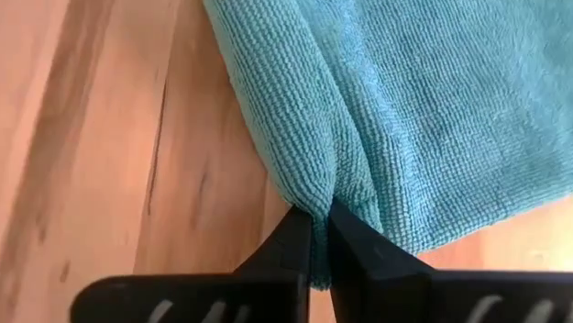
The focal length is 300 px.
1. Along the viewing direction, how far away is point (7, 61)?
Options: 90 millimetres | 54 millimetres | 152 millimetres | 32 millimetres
90 millimetres
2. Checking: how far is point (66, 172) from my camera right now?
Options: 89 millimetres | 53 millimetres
89 millimetres
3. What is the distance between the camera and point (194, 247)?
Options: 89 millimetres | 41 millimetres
89 millimetres
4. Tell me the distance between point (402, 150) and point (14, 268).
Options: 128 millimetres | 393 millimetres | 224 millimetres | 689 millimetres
128 millimetres
